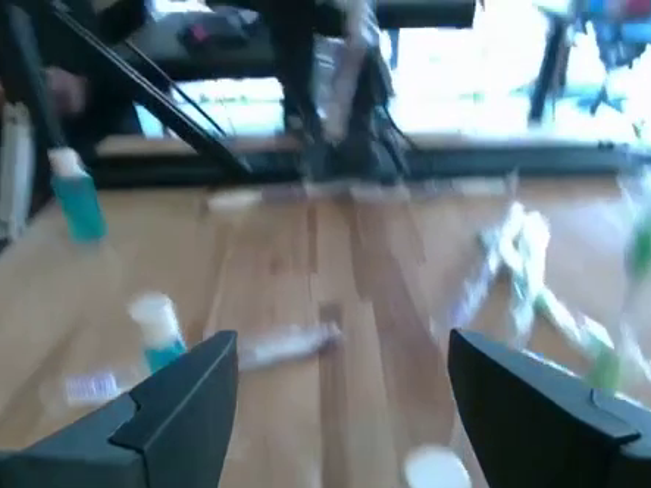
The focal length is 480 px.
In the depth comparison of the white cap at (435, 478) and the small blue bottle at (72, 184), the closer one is the white cap.
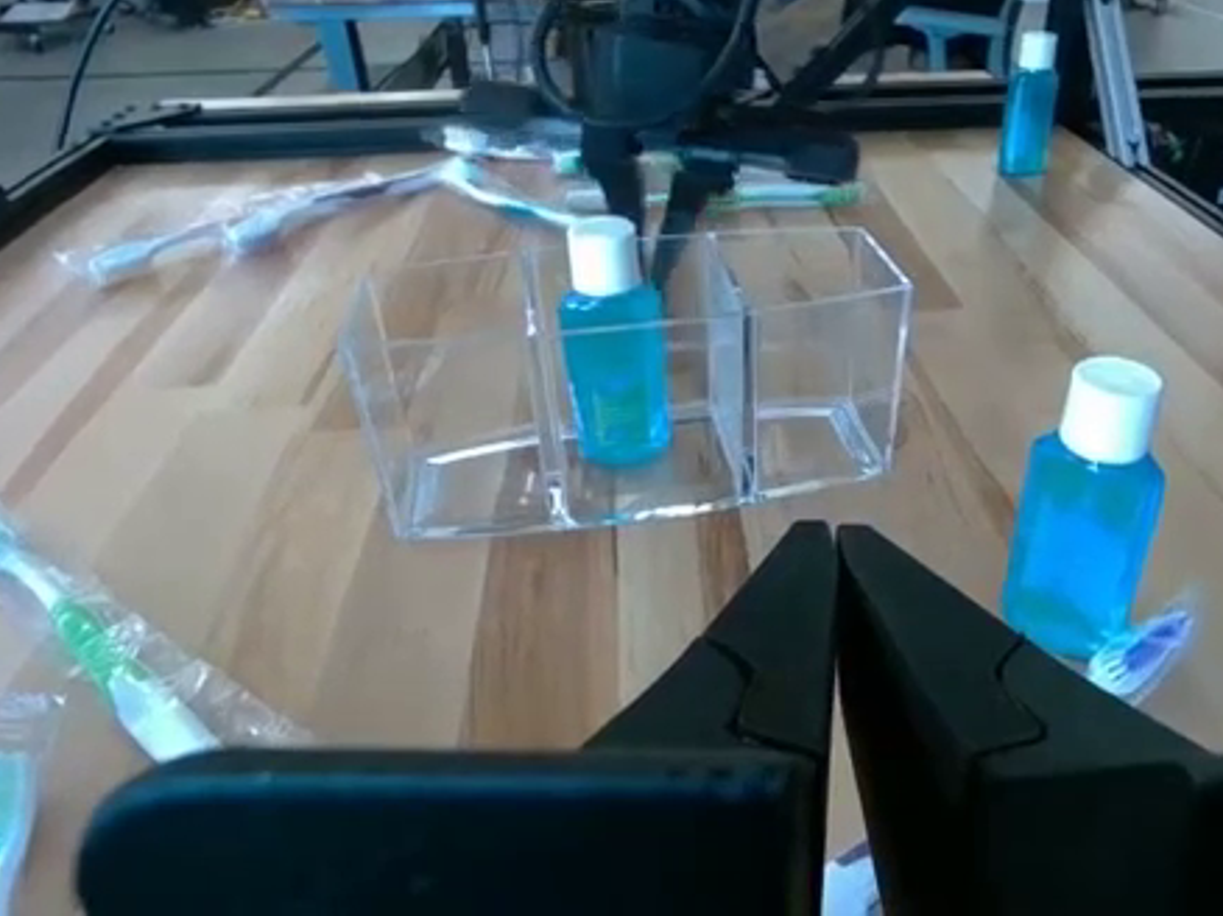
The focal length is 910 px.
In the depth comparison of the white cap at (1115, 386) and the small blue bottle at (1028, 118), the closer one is the white cap.
